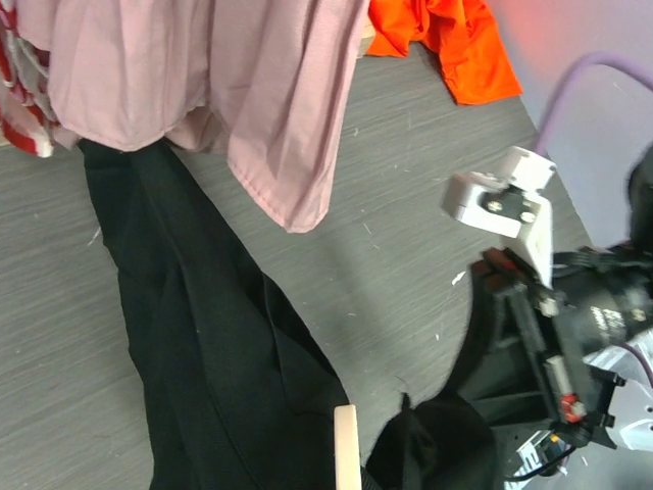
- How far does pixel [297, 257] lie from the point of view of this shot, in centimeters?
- The camera is separated from pixel [297, 257] by 54.7 cm.
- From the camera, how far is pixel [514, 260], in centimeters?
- From the viewpoint of this photo, pixel [514, 260] is 25.9 cm away.
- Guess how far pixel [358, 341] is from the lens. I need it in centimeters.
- Looking through the camera, pixel [358, 341] is about 58.0 cm away.
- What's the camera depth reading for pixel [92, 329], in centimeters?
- The camera's distance to pixel [92, 329] comes out to 47.9 cm.
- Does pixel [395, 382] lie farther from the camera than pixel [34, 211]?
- yes
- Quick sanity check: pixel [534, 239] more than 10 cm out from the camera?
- yes
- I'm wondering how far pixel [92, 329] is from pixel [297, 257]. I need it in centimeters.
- The Euclidean distance from pixel [297, 257] to pixel [92, 329] measures 22.6 cm.
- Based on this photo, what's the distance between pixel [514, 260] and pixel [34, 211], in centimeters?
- Pixel [34, 211] lies at a distance from pixel [514, 260] of about 43.5 cm.
